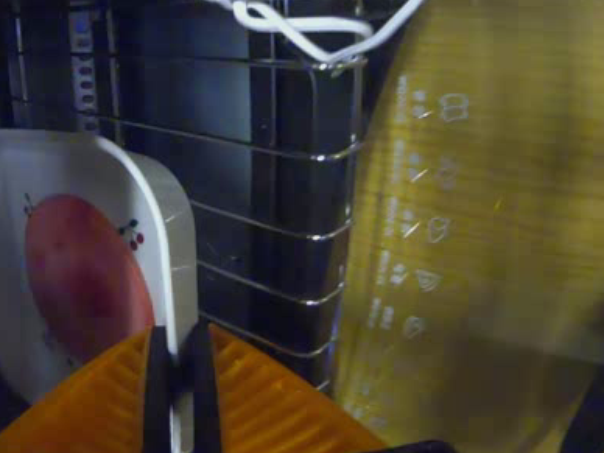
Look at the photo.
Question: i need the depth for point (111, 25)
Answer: It's roughly 19.4 cm from the lens.

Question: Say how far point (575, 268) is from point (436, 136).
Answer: approx 7.9 cm

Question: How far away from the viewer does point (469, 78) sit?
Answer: Maybe 15.9 cm.

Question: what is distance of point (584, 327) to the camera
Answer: 18.0 cm or so.

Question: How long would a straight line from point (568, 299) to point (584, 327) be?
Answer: Just about 1.8 cm.

